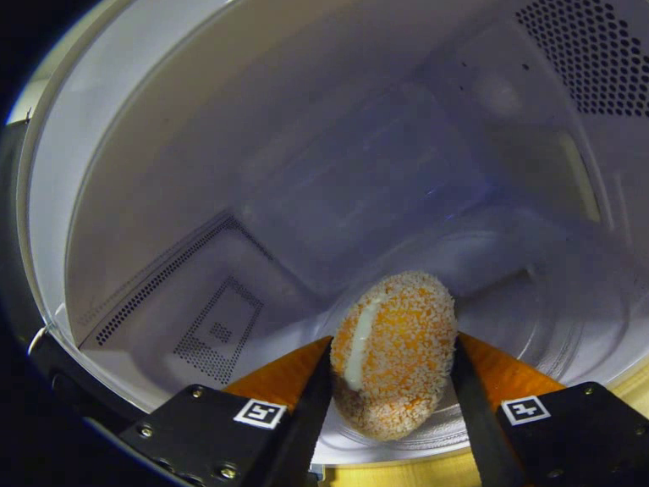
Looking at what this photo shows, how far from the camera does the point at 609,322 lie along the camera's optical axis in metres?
0.073

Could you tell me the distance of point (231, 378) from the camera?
206 mm

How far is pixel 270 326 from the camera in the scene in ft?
0.966

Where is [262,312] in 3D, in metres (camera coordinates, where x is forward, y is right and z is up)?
(0.304, -0.075, -0.090)

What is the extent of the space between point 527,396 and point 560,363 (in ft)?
0.195

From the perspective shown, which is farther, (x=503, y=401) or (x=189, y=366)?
(x=189, y=366)

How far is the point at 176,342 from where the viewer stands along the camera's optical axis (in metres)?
0.185

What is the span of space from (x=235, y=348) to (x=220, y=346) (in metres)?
0.018

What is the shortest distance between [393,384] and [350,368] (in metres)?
0.020

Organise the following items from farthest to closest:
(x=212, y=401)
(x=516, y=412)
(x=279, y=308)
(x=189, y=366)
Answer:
(x=279, y=308), (x=189, y=366), (x=212, y=401), (x=516, y=412)

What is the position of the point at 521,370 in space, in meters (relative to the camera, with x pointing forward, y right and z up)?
(0.075, 0.073, -0.060)

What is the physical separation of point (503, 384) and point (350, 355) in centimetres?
6.5

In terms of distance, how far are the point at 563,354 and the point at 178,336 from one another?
264 mm

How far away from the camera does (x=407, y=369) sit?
9.8 centimetres

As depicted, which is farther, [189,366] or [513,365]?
[189,366]

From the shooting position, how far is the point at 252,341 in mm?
262

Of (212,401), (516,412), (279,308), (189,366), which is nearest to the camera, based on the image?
(516,412)

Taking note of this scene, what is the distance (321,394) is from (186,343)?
0.492 feet

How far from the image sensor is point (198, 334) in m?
0.214

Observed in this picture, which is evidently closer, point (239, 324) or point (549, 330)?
point (549, 330)

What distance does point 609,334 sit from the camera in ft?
0.225

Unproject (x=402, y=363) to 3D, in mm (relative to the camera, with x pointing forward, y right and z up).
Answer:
(100, 29, -58)

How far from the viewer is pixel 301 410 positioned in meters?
0.081
